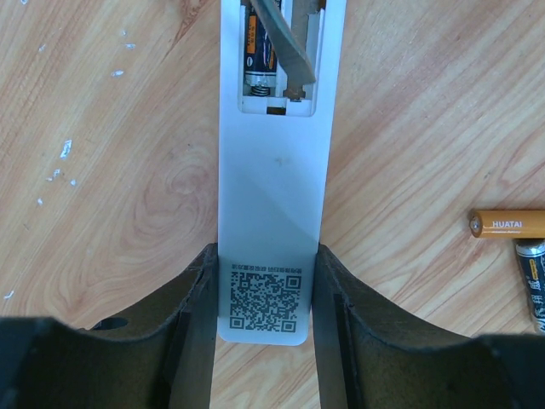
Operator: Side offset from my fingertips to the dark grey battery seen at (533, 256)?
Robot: Maybe 9.9 centimetres right.
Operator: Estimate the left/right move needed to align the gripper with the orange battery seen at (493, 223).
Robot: Probably 8.3 centimetres right.
